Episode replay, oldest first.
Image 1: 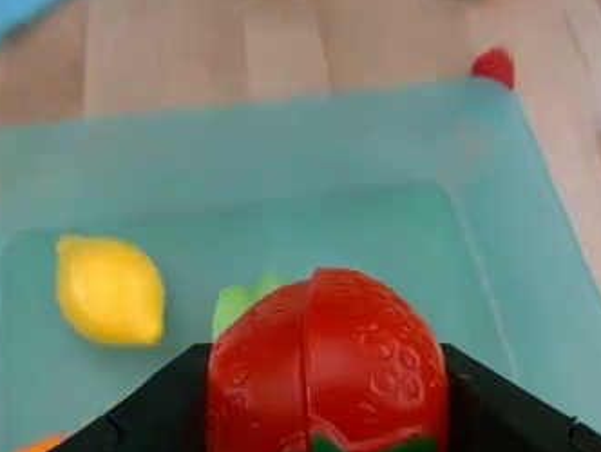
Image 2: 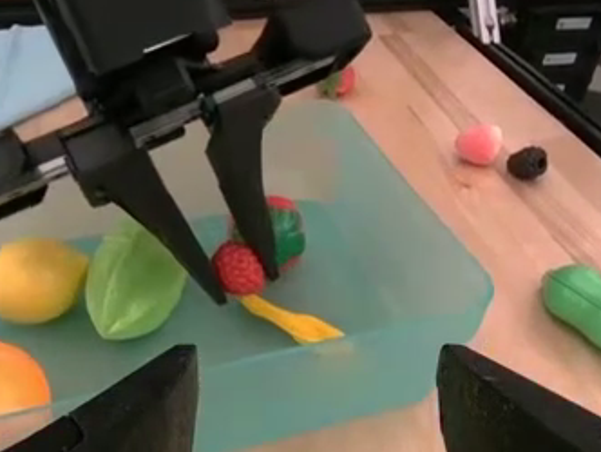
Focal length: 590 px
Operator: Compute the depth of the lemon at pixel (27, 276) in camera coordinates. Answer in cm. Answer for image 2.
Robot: 27.5
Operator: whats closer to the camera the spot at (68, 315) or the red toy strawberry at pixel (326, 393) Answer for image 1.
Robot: red toy strawberry at pixel (326, 393)
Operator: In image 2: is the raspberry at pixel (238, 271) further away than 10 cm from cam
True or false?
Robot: True
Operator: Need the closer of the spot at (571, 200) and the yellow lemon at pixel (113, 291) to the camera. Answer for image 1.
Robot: yellow lemon at pixel (113, 291)
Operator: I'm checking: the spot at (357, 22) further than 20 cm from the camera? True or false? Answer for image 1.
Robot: True
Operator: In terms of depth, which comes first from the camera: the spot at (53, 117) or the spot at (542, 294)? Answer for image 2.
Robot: spot at (542, 294)
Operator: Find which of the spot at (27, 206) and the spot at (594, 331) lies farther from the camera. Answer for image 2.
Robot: spot at (594, 331)
